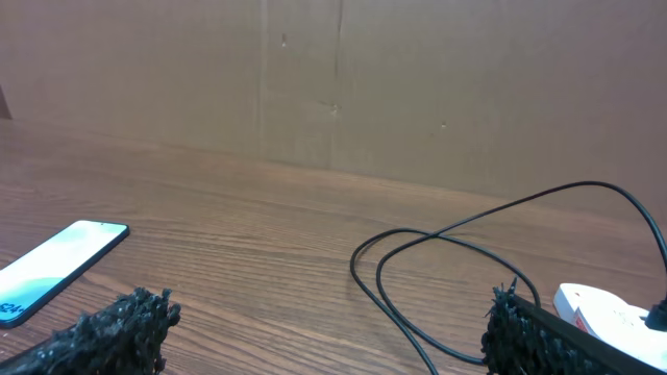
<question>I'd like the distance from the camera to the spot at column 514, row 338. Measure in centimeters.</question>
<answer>I'd say 8.4 cm.</answer>
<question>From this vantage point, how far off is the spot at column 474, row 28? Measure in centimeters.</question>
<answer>Around 51.0 cm.</answer>
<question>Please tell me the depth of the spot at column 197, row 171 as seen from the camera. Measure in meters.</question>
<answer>Approximately 0.615 m.</answer>
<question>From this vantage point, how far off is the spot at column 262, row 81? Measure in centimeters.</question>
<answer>About 62.7 cm from the camera.</answer>
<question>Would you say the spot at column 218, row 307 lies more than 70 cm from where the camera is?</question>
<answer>No</answer>
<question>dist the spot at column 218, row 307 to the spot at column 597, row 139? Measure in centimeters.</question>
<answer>Looks like 59.0 cm.</answer>
